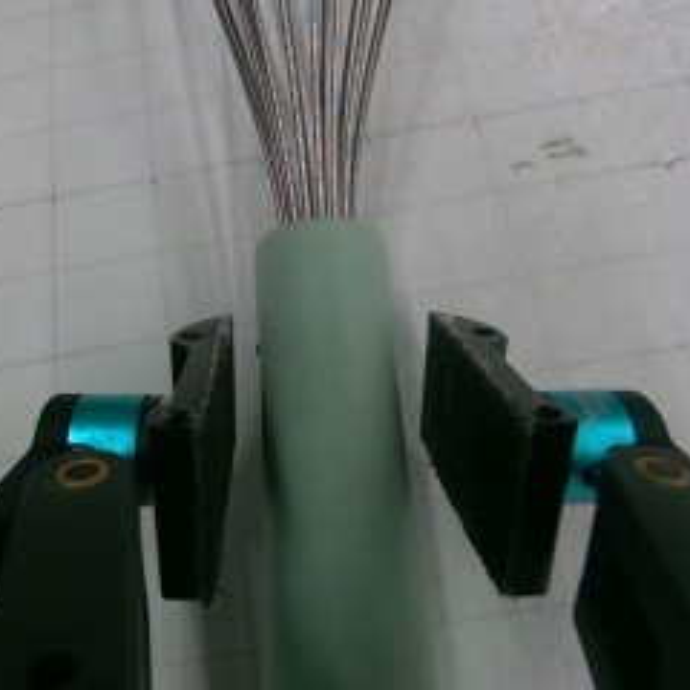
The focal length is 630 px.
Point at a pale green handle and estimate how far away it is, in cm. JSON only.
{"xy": [346, 608], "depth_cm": 7.5}
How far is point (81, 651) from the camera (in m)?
0.043
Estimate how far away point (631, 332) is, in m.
0.116
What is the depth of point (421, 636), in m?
0.078
